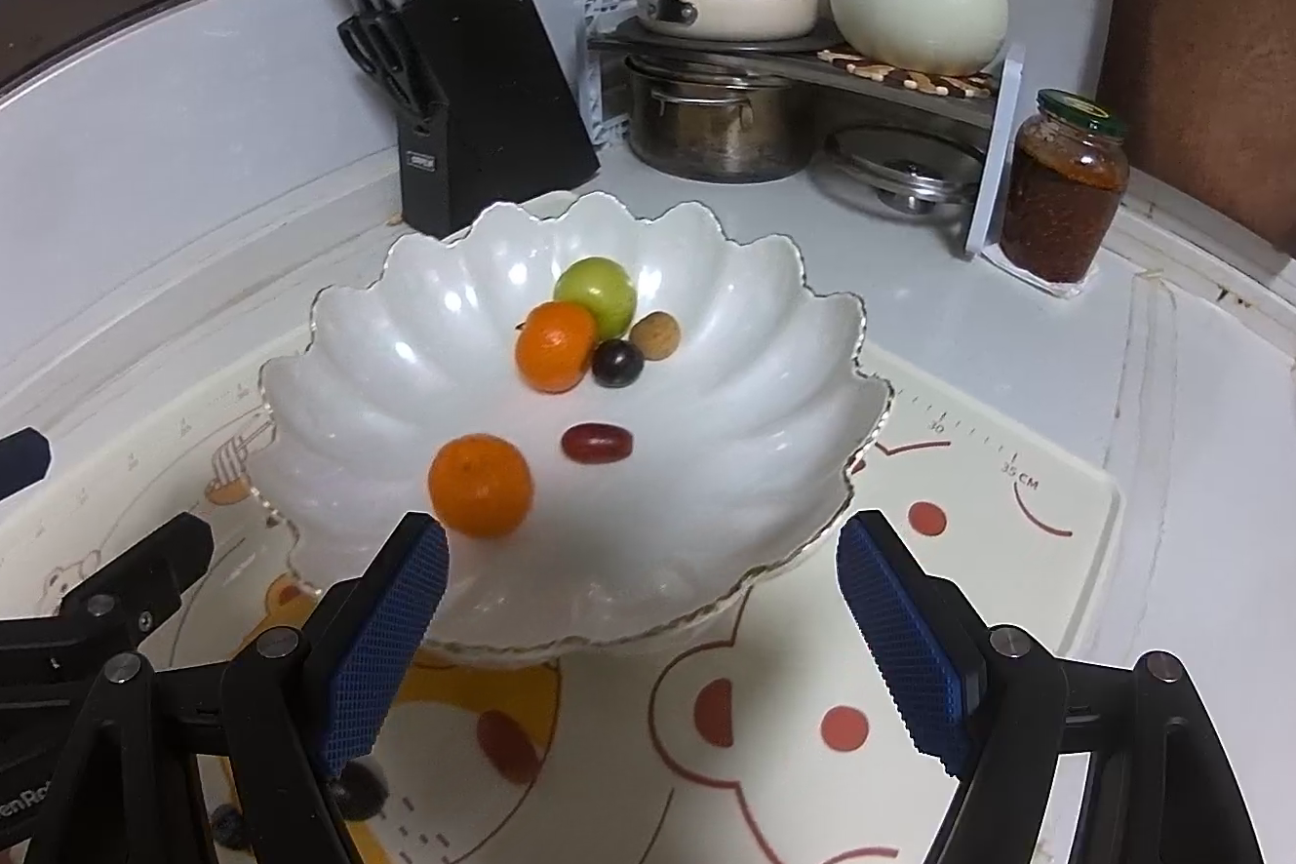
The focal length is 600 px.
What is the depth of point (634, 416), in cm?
31.1
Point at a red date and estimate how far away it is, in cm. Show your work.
Location: (586, 443)
Endpoints: (561, 443), (633, 443)
Size in the image = 633 - 561 = 72 px
True size ~ 3.4 cm
Depth = focal length * true size / size in the image = 600 * 3.4 / 72 = 28.3 cm
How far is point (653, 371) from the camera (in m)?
0.34
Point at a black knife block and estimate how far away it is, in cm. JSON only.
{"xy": [505, 131], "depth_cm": 44.9}
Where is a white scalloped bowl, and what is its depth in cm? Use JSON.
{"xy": [755, 421], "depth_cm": 29.7}
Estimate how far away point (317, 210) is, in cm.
45.8
